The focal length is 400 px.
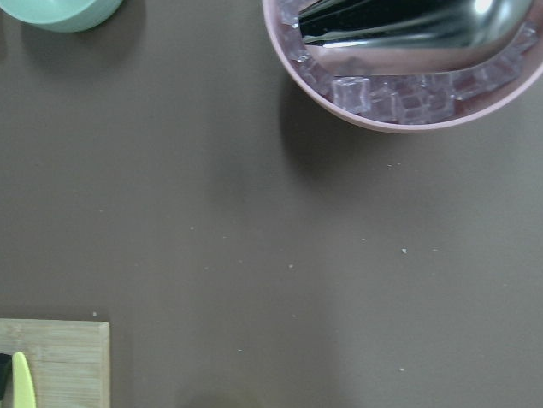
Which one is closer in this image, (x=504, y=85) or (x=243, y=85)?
(x=504, y=85)

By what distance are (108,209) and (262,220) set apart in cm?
15.1

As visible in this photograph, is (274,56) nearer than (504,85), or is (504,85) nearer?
(504,85)

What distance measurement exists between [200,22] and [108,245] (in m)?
0.231

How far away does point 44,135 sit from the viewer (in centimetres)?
39.5

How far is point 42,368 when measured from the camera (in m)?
0.361

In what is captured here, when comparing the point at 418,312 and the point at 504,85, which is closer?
the point at 504,85

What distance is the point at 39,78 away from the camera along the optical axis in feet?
1.314

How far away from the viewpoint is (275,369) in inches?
13.69

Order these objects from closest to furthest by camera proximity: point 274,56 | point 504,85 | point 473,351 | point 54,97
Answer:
point 504,85 < point 473,351 < point 274,56 < point 54,97

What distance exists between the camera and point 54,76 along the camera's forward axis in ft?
1.307

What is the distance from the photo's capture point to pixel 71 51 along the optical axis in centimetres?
39.7

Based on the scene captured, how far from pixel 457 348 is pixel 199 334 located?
22.2 cm

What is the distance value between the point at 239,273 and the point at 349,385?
0.134 meters

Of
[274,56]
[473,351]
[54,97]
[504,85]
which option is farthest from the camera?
[54,97]

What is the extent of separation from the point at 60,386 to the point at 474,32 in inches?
17.13

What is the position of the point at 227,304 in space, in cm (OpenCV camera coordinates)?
(-4.0, 9.1, 35.8)

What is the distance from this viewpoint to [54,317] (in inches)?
14.98

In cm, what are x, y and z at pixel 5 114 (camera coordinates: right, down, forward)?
(-27.2, -9.2, 40.3)

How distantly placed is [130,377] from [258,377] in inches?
4.75

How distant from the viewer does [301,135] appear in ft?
1.176

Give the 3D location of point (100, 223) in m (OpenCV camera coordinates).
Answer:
(-0.165, 0.019, 0.381)

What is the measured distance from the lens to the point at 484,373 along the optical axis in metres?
0.324
